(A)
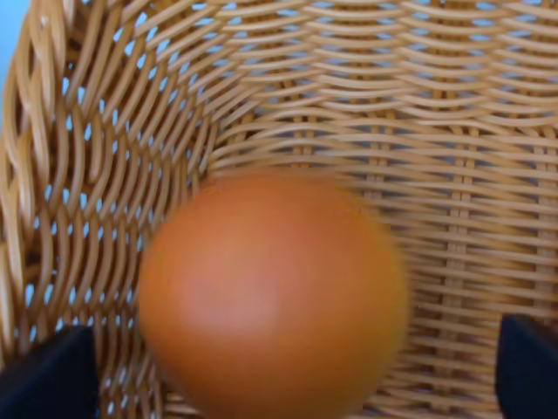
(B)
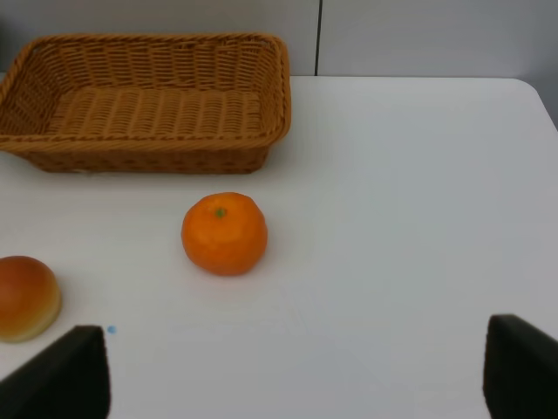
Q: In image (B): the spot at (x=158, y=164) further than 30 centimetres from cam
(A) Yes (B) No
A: (A) Yes
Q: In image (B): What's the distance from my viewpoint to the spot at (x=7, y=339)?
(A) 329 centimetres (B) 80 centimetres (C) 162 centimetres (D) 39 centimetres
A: (D) 39 centimetres
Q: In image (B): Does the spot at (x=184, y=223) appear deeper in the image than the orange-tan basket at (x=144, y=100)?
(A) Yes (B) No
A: (B) No
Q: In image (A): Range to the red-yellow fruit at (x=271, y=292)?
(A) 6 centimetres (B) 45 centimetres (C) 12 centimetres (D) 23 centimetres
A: (C) 12 centimetres
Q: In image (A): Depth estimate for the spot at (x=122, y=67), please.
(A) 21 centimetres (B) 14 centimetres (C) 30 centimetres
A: (B) 14 centimetres
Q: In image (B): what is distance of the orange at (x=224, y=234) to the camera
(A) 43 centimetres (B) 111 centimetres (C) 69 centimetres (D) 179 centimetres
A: (A) 43 centimetres
